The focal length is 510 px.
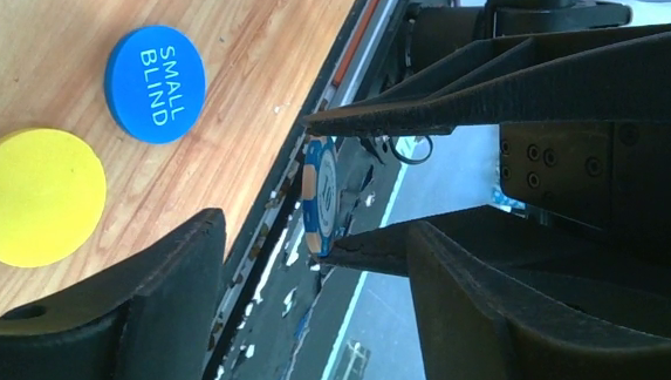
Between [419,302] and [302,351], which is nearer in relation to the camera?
[419,302]

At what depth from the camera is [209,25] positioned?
23.5 centimetres

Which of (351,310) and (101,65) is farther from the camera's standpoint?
(351,310)

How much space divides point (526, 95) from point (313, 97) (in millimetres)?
203

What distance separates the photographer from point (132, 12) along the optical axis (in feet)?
0.65

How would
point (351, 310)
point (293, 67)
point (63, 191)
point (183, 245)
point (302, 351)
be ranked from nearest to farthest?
point (183, 245) < point (63, 191) < point (293, 67) < point (302, 351) < point (351, 310)

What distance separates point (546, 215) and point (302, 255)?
193 mm

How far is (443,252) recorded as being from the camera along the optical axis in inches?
4.35

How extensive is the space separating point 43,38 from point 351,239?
0.422ft

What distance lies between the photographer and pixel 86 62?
0.19m

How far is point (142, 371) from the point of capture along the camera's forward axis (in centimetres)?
8.0

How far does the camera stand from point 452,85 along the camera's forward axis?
0.16 meters

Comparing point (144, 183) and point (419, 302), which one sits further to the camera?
point (144, 183)

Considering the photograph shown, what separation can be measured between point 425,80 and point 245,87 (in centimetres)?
12.0

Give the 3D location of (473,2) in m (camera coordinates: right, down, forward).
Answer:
(0.150, -0.203, 0.542)

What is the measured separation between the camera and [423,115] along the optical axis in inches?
5.70

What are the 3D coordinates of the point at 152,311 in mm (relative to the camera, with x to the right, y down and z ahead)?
(-30, 20, 84)

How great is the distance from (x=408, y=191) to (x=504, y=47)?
290 millimetres

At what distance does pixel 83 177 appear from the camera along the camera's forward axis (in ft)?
0.62

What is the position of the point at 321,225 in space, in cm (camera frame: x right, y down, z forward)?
(-0.4, 1.1, 15.4)

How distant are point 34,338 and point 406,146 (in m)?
0.41

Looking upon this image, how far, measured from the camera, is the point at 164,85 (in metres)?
0.21

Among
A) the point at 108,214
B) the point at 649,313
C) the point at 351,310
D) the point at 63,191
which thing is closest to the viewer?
the point at 649,313
